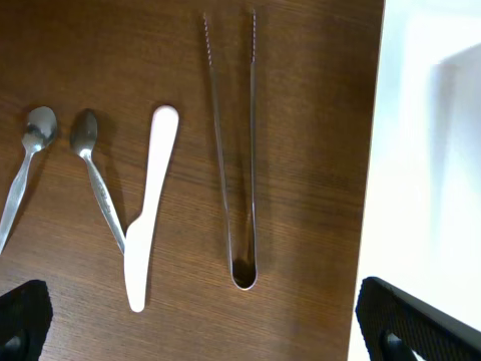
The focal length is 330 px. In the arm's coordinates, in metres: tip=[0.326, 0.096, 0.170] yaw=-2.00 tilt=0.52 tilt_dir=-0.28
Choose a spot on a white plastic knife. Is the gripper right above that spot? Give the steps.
White plastic knife: at (139, 234)
Where the gripper would land: (223, 234)
Gap right in the image ≈ -0.071 m
Gap up in the image ≈ -0.002 m
Image right, in the arm's axes = (cos(yaw), sin(yaw)) = (cos(-2.00), sin(-2.00)) = (-0.416, -0.909)
Image up, in the arm's axes = (-sin(yaw), cos(yaw)) = (0.909, -0.416)
Move = gap right × image right + gap up × image up = -0.071 × (-0.416, -0.909) + (-0.002) × (0.909, -0.416) = (0.028, 0.065) m
New position = tip + move = (0.326, 0.096) + (0.028, 0.065) = (0.354, 0.161) m
Length of the move = √(0.028² + 0.065²) = 0.071 m
Lined up (within 0.02 m)? 0.071 ≥ 0.02, so no
